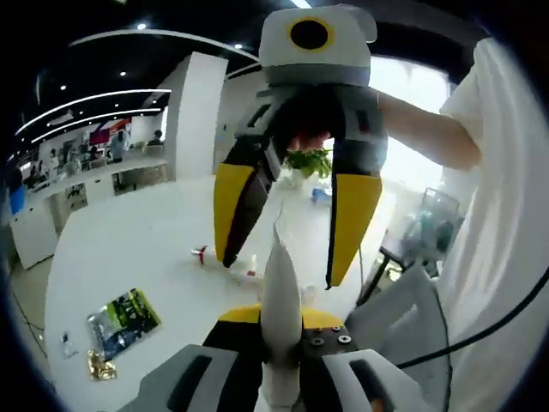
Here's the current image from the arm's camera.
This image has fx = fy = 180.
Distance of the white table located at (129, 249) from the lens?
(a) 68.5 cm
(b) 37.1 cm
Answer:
(b) 37.1 cm
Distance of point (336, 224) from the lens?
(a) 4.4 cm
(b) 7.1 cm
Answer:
(b) 7.1 cm
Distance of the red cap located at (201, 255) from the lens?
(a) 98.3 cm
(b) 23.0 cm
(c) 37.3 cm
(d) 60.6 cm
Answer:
(c) 37.3 cm
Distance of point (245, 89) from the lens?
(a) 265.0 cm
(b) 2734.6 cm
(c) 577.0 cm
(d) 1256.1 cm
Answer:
(a) 265.0 cm
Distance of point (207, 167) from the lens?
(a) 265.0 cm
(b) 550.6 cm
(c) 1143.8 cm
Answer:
(a) 265.0 cm
